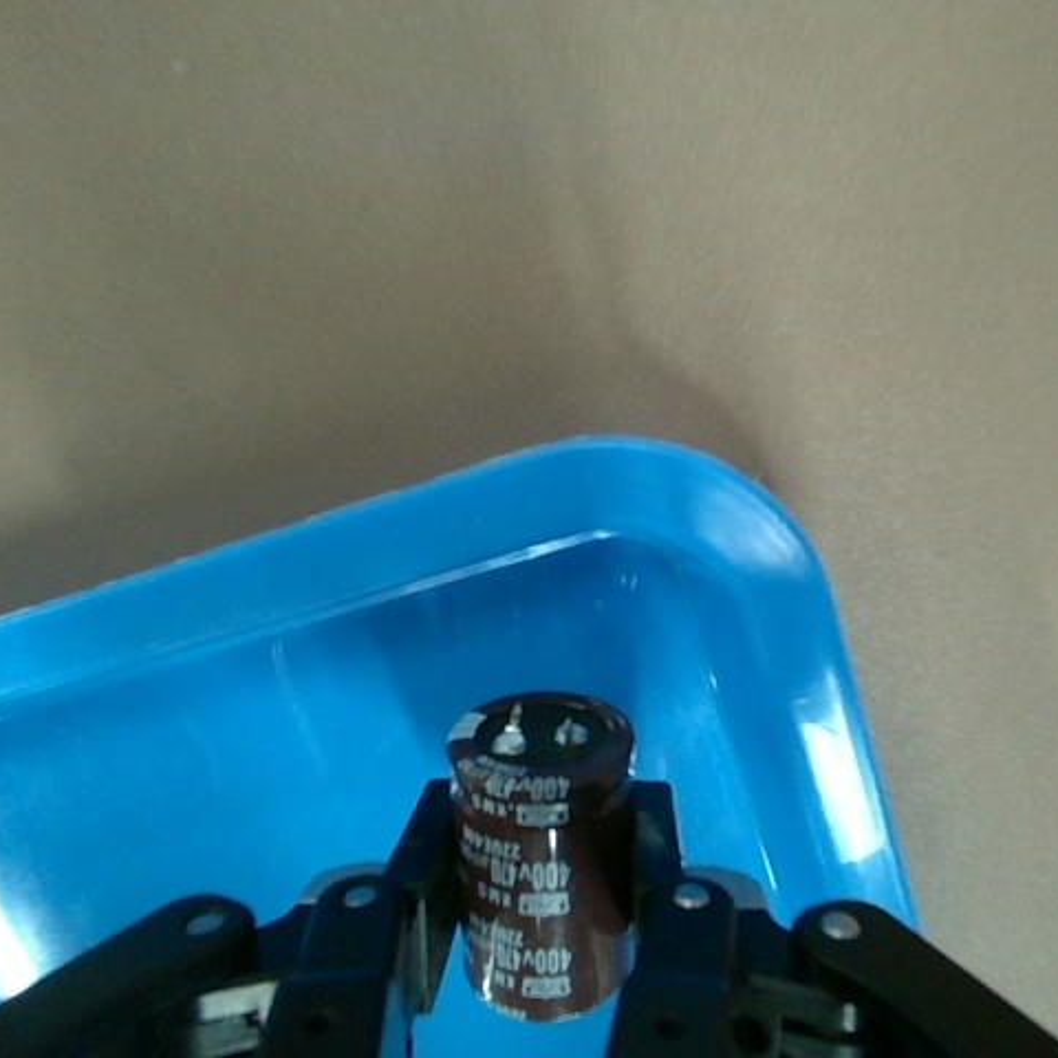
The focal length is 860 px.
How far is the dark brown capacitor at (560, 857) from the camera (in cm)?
13.5
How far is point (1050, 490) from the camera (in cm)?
15.6
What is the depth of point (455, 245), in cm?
14.8
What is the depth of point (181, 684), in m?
0.17
